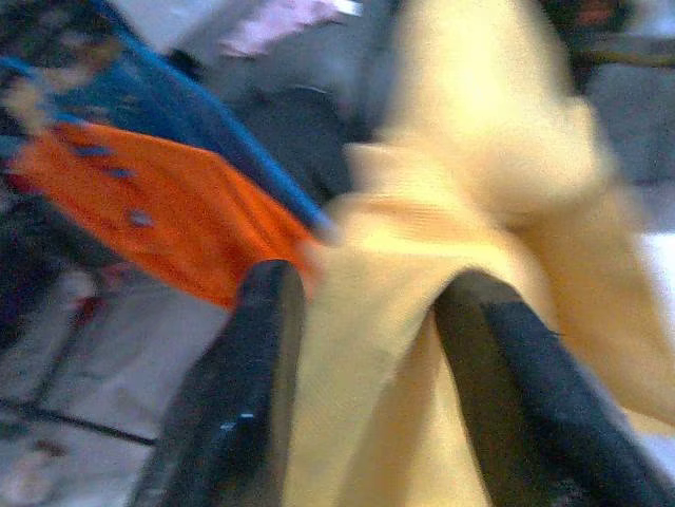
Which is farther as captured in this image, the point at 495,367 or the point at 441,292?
the point at 441,292

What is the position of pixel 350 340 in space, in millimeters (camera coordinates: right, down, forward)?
(2, 18, 90)

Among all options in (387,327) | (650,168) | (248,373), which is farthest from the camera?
(650,168)

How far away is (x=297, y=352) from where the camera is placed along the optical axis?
0.261 ft

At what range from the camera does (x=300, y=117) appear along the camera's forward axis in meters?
0.978

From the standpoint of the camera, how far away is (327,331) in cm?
9.3

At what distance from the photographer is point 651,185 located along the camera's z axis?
961 millimetres

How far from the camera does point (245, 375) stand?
0.197ft

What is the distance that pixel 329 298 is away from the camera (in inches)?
3.78

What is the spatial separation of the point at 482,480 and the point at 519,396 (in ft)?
0.067

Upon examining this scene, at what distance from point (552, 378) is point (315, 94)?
927 millimetres

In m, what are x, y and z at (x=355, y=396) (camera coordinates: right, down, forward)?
(0.003, 0.029, 0.088)

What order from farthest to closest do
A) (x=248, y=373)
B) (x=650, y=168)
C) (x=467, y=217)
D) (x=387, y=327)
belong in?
(x=650, y=168), (x=467, y=217), (x=387, y=327), (x=248, y=373)

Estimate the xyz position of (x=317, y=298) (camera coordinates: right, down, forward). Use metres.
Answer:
(-0.005, 0.010, 0.097)

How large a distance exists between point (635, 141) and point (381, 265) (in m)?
0.990

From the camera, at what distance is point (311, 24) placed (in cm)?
90.8

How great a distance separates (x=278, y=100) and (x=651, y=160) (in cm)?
80.8

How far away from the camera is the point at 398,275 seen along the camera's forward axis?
9.3cm

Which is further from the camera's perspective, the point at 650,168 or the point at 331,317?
the point at 650,168

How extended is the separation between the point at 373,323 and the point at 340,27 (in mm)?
949

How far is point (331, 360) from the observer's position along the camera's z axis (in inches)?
3.57

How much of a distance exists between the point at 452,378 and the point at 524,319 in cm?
2.2

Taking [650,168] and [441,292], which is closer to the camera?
[441,292]
